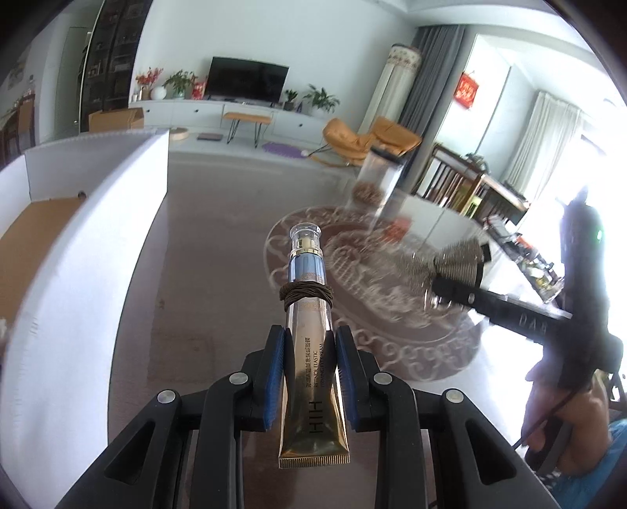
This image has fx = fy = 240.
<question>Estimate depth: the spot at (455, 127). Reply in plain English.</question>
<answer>The spot at (455, 127) lies at roughly 199.8cm from the camera.</answer>
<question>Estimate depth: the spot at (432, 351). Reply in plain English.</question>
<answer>The spot at (432, 351) lies at roughly 25.4cm from the camera.</answer>
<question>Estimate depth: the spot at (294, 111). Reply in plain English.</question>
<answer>The spot at (294, 111) lies at roughly 243.2cm from the camera.</answer>
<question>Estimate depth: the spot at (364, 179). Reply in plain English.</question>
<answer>The spot at (364, 179) lies at roughly 51.4cm from the camera.</answer>
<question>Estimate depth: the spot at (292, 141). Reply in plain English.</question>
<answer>The spot at (292, 141) lies at roughly 254.8cm from the camera.</answer>
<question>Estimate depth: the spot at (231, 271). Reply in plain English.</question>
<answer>The spot at (231, 271) lies at roughly 25.8cm from the camera.</answer>
